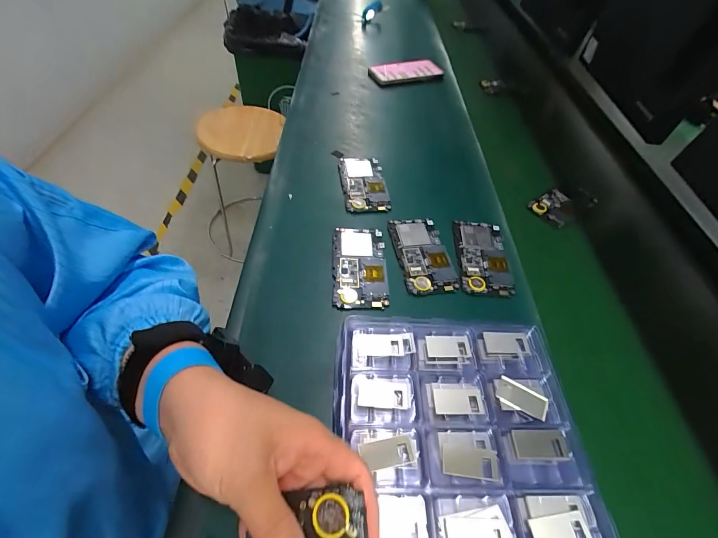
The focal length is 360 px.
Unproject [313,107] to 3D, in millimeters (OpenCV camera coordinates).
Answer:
(-88, -315, 698)

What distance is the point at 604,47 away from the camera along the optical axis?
809mm

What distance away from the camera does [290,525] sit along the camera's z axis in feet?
0.601

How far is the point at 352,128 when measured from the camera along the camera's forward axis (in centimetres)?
66.0

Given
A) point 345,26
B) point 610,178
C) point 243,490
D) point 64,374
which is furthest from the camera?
point 345,26

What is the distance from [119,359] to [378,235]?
0.328m

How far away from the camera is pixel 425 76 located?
80.3 cm

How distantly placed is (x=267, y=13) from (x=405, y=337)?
1370mm

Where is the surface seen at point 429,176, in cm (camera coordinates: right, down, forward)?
(11.6, -15.2, 59.0)

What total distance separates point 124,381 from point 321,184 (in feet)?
1.268

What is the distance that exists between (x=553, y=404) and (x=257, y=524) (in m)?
0.272

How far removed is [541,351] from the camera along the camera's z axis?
354mm

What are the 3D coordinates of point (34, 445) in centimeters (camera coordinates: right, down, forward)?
(-16.2, 8.8, 17.8)

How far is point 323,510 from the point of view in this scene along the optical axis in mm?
192

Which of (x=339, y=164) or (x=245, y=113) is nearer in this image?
(x=339, y=164)

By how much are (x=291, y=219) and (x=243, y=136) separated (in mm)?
692

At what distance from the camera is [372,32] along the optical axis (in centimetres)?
95.6

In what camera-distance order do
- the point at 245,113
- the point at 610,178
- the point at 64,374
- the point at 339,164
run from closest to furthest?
the point at 64,374
the point at 339,164
the point at 610,178
the point at 245,113

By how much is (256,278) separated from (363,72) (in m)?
0.603

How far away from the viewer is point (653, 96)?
0.639m

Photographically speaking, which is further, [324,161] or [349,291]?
[324,161]

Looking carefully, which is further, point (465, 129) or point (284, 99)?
point (284, 99)

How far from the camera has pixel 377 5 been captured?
3.367 feet
